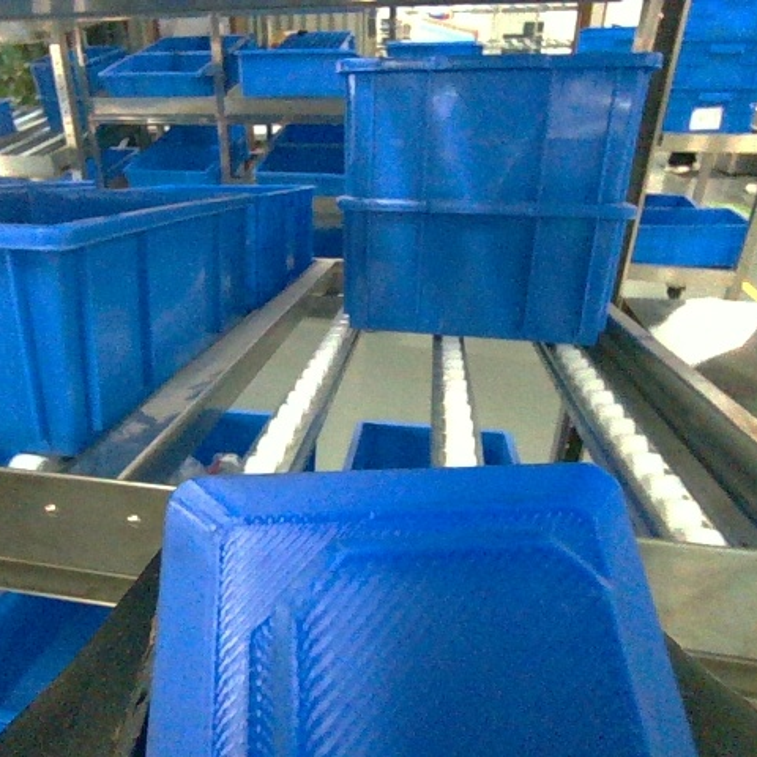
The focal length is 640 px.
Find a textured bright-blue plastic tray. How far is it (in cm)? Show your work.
Pixel: (413, 623)
Opposite edges: (158, 611), (653, 611)
Span in pixels = 653 - 158 = 495 px
True span ≈ 5.0 cm
Depth = focal length × true span / span in pixels = 640 × 5.0 / 495 = 6.5 cm
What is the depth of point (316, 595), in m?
0.06
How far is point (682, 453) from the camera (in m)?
0.56
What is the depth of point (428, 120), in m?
0.74
